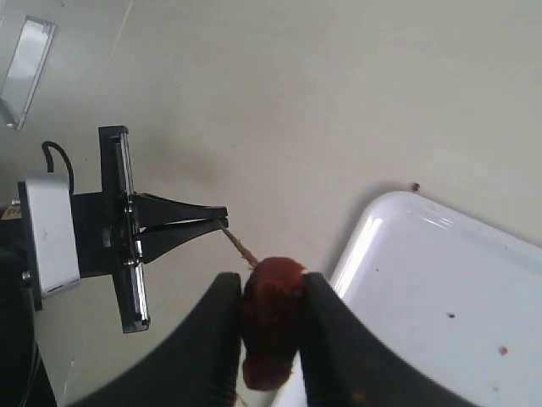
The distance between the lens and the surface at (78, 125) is 81.8 cm.
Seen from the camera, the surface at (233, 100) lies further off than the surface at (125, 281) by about 21.1 cm.
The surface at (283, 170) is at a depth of 40.2 cm.
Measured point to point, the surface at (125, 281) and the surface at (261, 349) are 19.3 cm apart.
